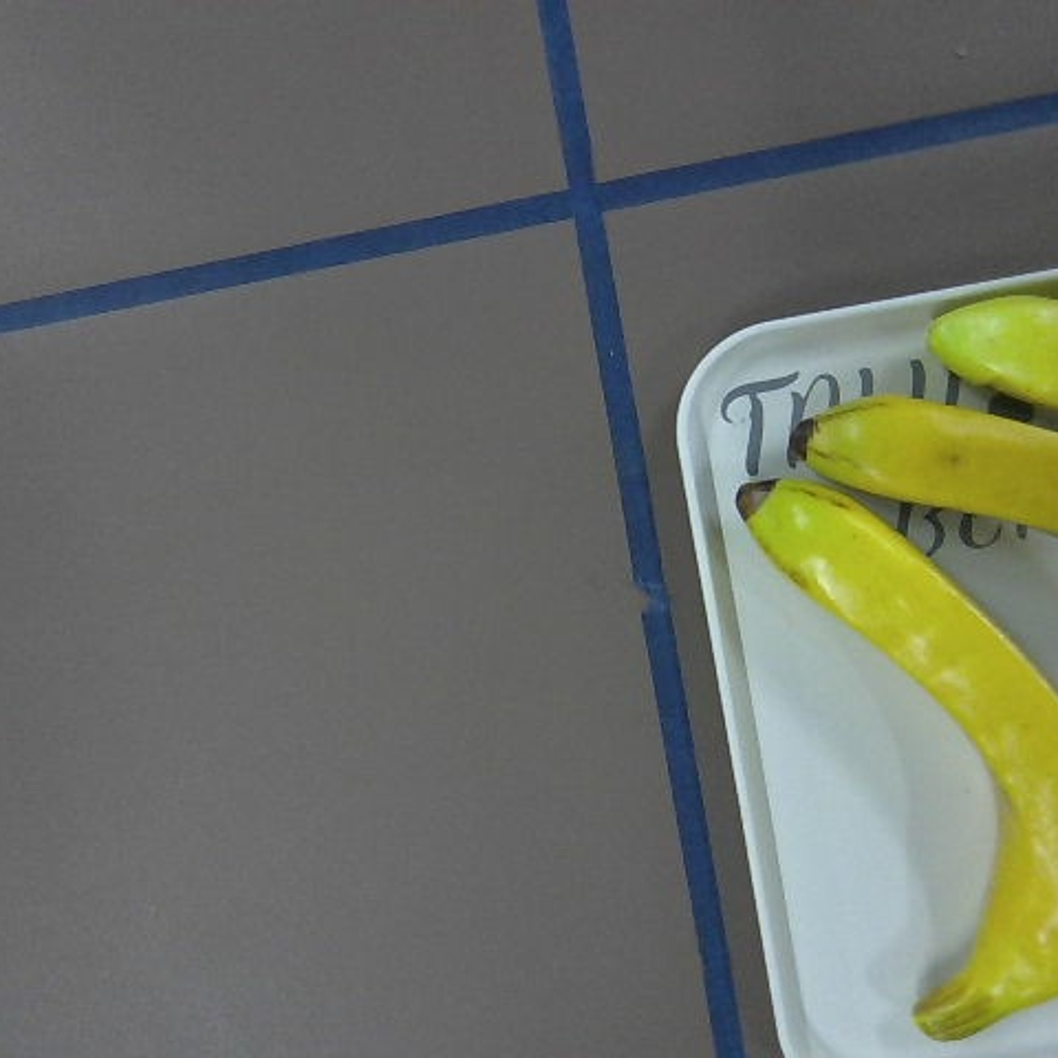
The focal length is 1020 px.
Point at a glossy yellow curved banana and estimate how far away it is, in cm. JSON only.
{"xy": [935, 452], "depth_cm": 30.6}
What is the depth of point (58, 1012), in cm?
37.6
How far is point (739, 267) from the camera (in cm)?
34.2
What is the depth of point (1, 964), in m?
0.38
